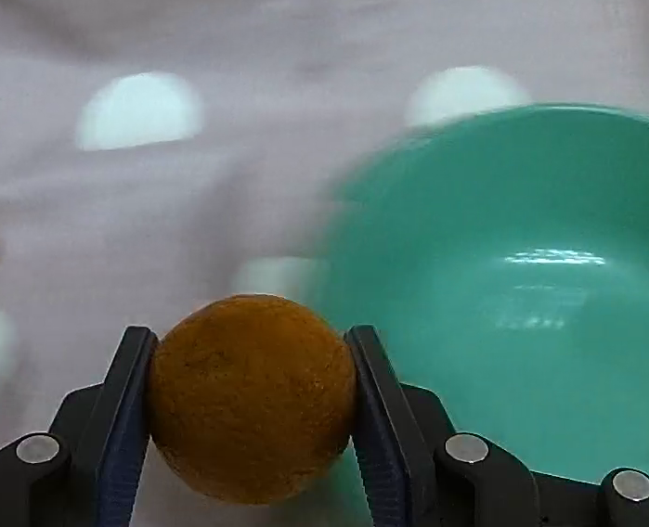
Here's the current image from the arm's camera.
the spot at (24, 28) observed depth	29.9 centimeters
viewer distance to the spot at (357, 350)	11.6 centimeters
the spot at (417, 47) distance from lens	33.8 centimeters
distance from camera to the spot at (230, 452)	9.9 centimeters
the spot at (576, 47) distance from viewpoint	32.7 centimeters
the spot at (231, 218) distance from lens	26.3 centimeters
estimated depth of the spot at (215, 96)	33.8 centimeters
